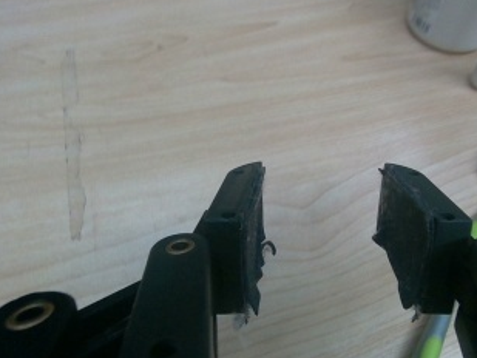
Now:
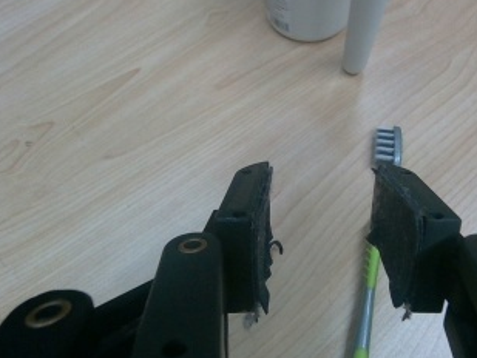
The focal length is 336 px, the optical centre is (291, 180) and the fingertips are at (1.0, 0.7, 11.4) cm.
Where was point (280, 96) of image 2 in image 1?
[401, 84]
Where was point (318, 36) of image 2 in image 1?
[454, 46]
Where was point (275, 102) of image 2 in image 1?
[395, 87]
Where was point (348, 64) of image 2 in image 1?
out of view
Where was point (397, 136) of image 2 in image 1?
out of view
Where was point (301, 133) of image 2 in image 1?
[415, 120]
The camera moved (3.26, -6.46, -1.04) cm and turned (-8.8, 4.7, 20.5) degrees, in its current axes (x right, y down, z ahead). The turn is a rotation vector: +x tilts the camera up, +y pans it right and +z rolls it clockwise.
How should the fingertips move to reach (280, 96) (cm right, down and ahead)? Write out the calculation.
Same point in image 1: (401, 84)
Lens distortion: small
Corrected for the turn = (401, 84) rotated by (8.8, -4.7, -20.5) degrees = (326, -1)
Shift in y = -1 - 96 = -97 px
Pixels from centre = -1 - 180 = -181 px
Depth = (focal length · move down - pixels from centre · move ahead) / shift = (336 · (-6.46) - (-181) · (-1.04)) / (-97) = (-2170.56 - 188.24) / (-97) = -2358.8 / (-97) = 24.3 cm
Right of the camera = (x - centre x) · depth / focal length = (280 - 291) · 24.3 / 336 = -0.8 cm
Down from the camera = (y - centre y) · depth / focal length = (96 - 180) · 24.3 / 336 = -6.1 cm
From the fingertips = (right, down, depth) - fingertips = (-0.8, -6.1, 24.3) - (1.0, 0.7, 11.4) = (-1.8, -6.8, 12.9) cm
If I closed now, would that point be between the fingertips? no
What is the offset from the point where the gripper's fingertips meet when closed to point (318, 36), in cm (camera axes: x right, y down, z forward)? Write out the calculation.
Same point in image 1: (454, 46)
Lens distortion: small
Corrected for the turn = (454, 46) rotated by (8.8, -4.7, -20.5) degrees = (365, -60)
Shift in y = -60 - 36 = -96 px
Pixels from centre = -60 - 180 = -240 px
Depth = (focal length · move down - pixels from centre · move ahead) / shift = (336 · (-6.46) - (-240) · (-1.04)) / (-96) = (-2170.56 - 249.6) / (-96) = -2420.16 / (-96) = 25.2 cm
Right of the camera = (x - centre x) · depth / focal length = (318 - 291) · 25.2 / 336 = 2.0 cm
Down from the camera = (y - centre y) · depth / focal length = (36 - 180) · 25.2 / 336 = -10.8 cm
From the fingertips = (right, down, depth) - fingertips = (2.0, -10.8, 25.2) - (1.0, 0.7, 11.4) = (1.0, -11.5, 13.8) cm
If I closed now, would that point be between the fingertips? no
